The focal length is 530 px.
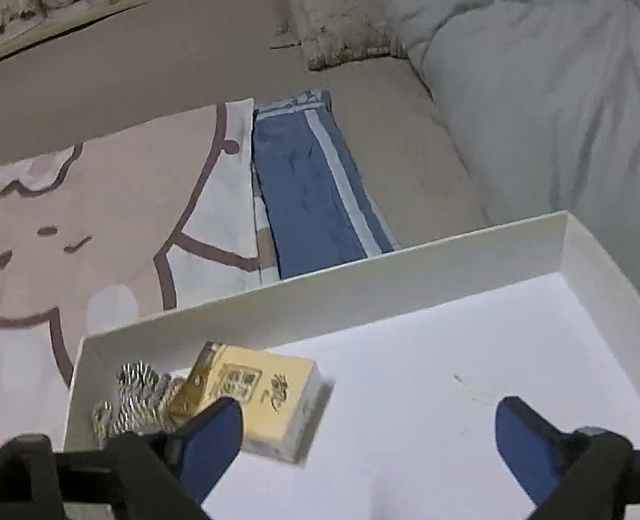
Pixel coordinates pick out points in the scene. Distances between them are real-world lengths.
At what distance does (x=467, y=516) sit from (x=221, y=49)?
70.1cm

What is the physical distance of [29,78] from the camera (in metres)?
0.801

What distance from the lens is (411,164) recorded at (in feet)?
1.558

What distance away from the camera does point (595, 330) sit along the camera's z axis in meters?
0.292

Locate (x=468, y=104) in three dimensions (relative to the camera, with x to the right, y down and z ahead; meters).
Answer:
(0.122, -0.131, 0.421)

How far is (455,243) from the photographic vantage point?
305 millimetres

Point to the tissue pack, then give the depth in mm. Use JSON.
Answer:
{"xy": [255, 393], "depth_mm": 278}

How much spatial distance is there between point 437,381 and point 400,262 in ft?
0.234

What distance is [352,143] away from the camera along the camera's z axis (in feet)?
1.682

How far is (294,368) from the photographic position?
284 mm

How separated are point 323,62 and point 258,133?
20.3cm

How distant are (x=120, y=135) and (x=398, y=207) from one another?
31.7 centimetres

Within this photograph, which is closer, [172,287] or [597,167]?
[597,167]

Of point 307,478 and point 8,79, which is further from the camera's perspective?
point 8,79

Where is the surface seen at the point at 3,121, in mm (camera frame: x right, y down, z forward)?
(-493, -213, 703)

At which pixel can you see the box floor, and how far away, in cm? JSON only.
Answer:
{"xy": [434, 350], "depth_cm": 30.6}

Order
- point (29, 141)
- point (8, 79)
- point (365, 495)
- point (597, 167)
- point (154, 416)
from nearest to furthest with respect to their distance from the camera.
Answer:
point (365, 495) → point (154, 416) → point (597, 167) → point (29, 141) → point (8, 79)

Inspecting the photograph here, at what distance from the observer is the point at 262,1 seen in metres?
0.834

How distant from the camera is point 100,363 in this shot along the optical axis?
30.2cm
